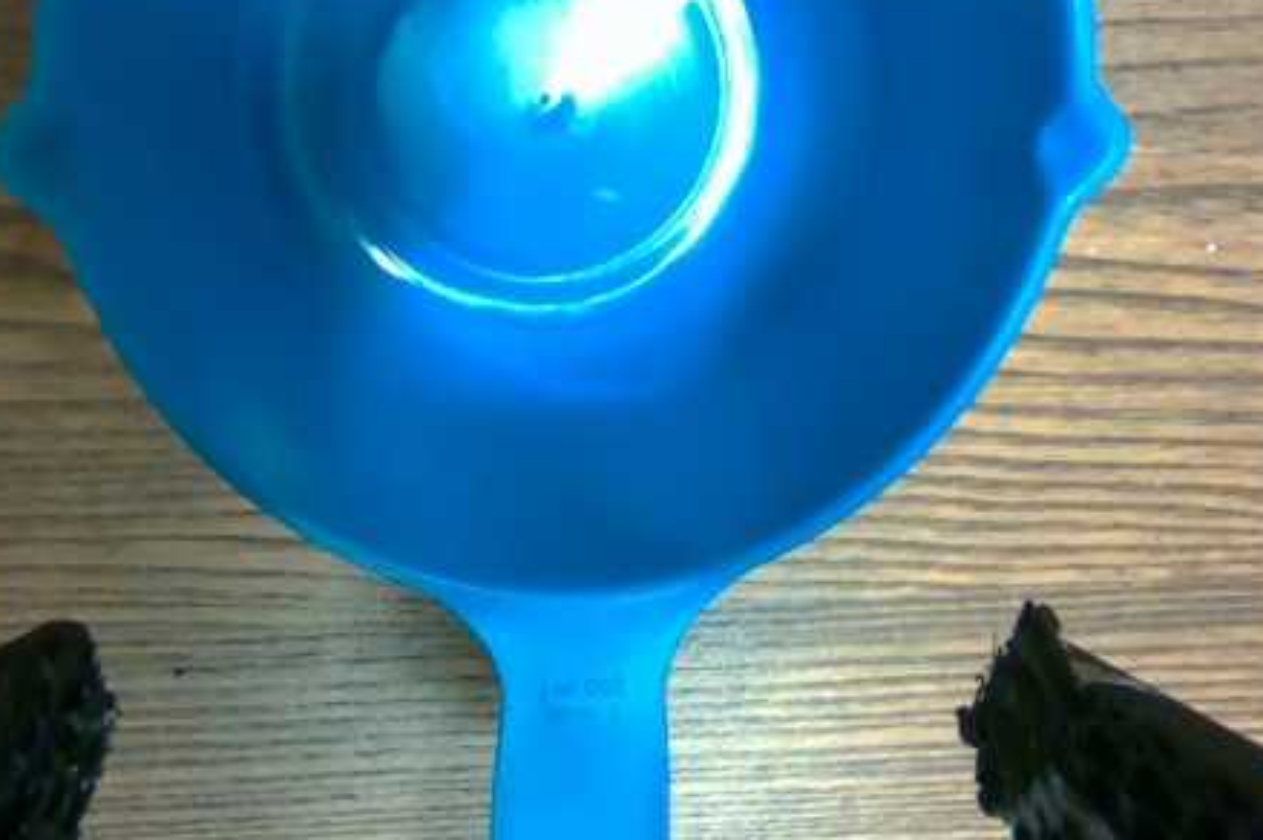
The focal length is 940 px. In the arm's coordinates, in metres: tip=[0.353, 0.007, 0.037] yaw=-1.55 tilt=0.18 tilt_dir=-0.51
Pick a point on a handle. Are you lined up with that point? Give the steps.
Handle: pixel (582, 648)
Where the gripper would land: (555, 678)
Gap right in the image ≈ 0.002 m
Gap up in the image ≈ 0.005 m
Image right, in the arm's axes = (cos(yaw), sin(yaw)) = (cos(-1.55), sin(-1.55)) = (0.021, -1.000)
Image up, in the arm's axes = (-sin(yaw), cos(yaw)) = (1.000, 0.021)
Move = gap right × image right + gap up × image up = 0.002 × (0.021, -1.000) + 0.005 × (1.000, 0.021) = (0.005, -0.002) m
Target = tip + move = (0.353, 0.007) + (0.005, -0.002) = (0.358, 0.005) m
Distance to move = √(0.005² + (-0.002)²) = 0.005 m
Lined up (within 0.02 m)? 0.005 < 0.02, so yes
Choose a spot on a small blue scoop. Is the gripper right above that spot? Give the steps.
Small blue scoop: pixel (556, 145)
Where the gripper would land: (555, 678)
Gap right in the image ≈ 0.003 m
Gap up in the image ≈ 0.049 m
Image right, in the arm's axes = (cos(yaw), sin(yaw)) = (cos(-1.55), sin(-1.55)) = (0.021, -1.000)
Image up, in the arm's axes = (-sin(yaw), cos(yaw)) = (1.000, 0.021)
Move = gap right × image right + gap up × image up = 0.003 × (0.021, -1.000) + 0.049 × (1.000, 0.021) = (0.049, -0.002) m
Target = tip + move = (0.353, 0.007) + (0.049, -0.002) = (0.402, 0.005) m
Distance to move = √(0.049² + (-0.002)²) = 0.049 m
Lined up (within 0.02 m)? 0.049 ≥ 0.02, so no
